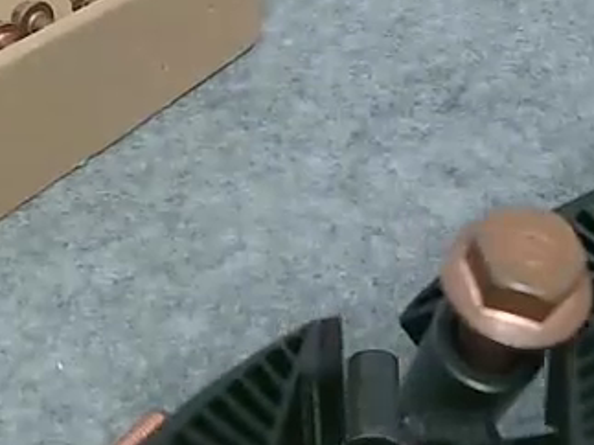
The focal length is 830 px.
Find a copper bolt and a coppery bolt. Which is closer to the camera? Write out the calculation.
Copper bolt: at (517, 284), depth ≈ 11.1 cm
Coppery bolt: at (32, 13), depth ≈ 38.6 cm
Compare the depths: 11.1 < 38.6
Closer: copper bolt
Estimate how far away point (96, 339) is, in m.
0.29
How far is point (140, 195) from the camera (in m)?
0.34
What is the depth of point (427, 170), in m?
0.38
